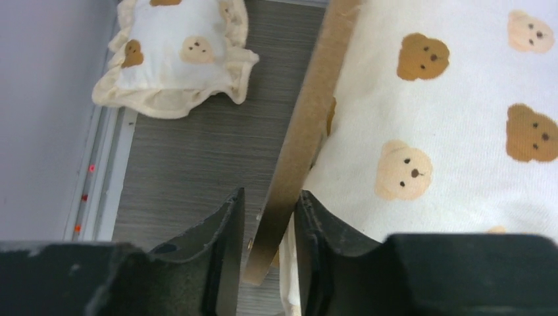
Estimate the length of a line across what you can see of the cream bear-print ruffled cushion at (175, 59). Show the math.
True size ≈ 18.1 cm
Edge pixels: (111, 59), (258, 59)
Size in the image = 258 - 111 = 147 px
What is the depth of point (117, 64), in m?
0.348
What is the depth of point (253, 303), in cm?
32.2
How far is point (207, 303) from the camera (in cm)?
6.1
